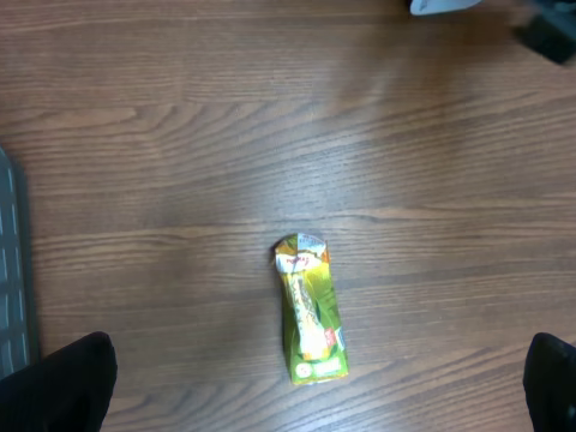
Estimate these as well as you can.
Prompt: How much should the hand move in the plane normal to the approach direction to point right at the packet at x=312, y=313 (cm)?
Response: 0.1 left, 16.4 down

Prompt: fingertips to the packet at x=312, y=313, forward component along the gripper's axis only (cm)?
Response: 21.0

